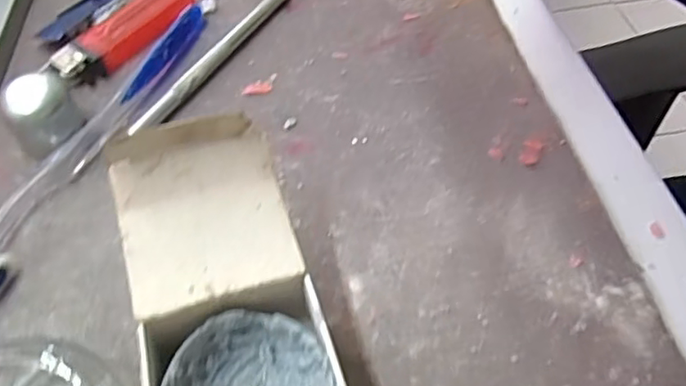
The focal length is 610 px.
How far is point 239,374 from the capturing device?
19.5cm

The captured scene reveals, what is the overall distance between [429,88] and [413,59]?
0.02 metres

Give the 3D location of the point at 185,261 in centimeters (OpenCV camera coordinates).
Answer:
(-4.9, 2.1, 18.7)

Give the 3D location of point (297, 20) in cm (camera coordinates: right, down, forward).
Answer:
(-2.3, -8.9, 30.6)

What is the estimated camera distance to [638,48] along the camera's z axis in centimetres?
55.3

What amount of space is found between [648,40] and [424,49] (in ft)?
1.17

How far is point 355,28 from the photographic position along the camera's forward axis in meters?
0.30

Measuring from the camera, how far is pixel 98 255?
0.23 metres

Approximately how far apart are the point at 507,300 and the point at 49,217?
18.0 cm

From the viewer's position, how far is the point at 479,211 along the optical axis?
24.3 cm

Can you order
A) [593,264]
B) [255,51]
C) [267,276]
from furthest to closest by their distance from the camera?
[255,51], [593,264], [267,276]

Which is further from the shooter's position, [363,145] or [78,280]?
[363,145]

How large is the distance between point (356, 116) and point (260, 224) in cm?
9.3

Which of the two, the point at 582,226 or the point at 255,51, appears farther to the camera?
the point at 255,51

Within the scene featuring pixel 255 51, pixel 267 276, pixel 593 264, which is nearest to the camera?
pixel 267 276

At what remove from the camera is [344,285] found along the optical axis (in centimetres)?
22.5

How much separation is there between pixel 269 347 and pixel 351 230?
6.1cm

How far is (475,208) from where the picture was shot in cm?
24.4

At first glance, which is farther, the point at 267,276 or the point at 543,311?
the point at 543,311

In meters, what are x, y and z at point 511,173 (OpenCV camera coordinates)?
(0.067, -0.008, 0.254)

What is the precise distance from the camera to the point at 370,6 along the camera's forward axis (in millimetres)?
313

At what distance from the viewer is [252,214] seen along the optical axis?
0.642 feet

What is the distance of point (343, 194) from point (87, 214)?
10.5 cm
